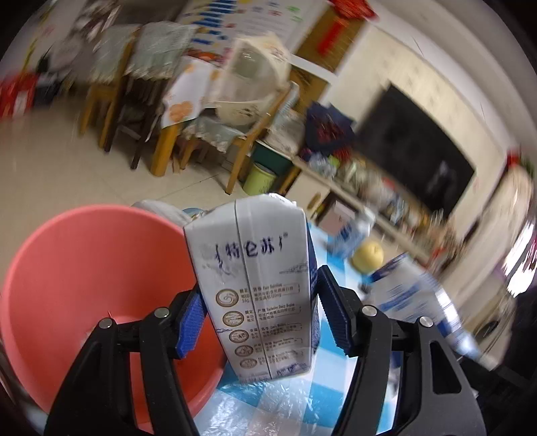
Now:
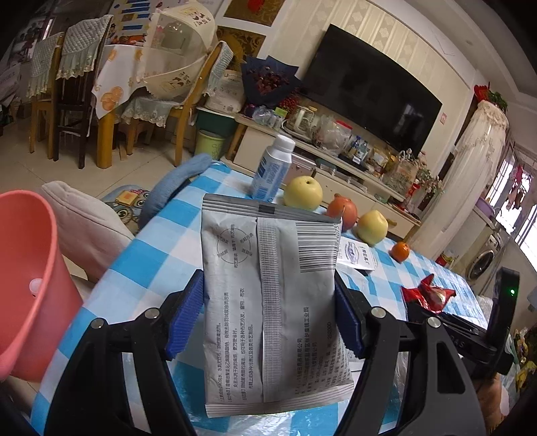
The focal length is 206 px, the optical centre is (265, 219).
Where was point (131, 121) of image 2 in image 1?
[191, 137]
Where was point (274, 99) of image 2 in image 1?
[330, 148]
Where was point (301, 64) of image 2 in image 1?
[358, 117]
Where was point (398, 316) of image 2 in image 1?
hidden
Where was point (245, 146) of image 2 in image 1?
[296, 188]
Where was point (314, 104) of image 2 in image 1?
[362, 156]
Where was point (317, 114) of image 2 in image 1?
[365, 168]
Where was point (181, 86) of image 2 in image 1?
[249, 117]
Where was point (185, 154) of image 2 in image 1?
[236, 182]
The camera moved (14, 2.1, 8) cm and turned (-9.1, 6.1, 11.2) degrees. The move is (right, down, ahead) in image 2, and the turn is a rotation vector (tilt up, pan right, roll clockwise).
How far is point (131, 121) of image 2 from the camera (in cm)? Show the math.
Match in image 1: (191, 137)
Lens distortion: too large to triangulate
Depth by eye ≈ 109.7 cm
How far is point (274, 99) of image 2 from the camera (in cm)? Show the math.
Match in image 1: (330, 148)
Lens distortion: too large to triangulate
Depth by eye ≈ 127.7 cm
